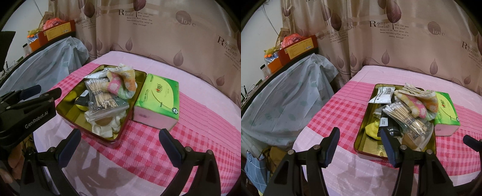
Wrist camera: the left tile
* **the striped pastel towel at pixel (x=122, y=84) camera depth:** 7.5 inches
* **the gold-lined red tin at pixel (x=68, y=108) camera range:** 9.4 inches
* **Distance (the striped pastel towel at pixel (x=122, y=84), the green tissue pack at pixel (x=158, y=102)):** 3.3 inches
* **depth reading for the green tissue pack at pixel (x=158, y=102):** 7.0 inches
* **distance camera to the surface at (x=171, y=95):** 7.5 inches
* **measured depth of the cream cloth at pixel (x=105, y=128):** 7.5 inches
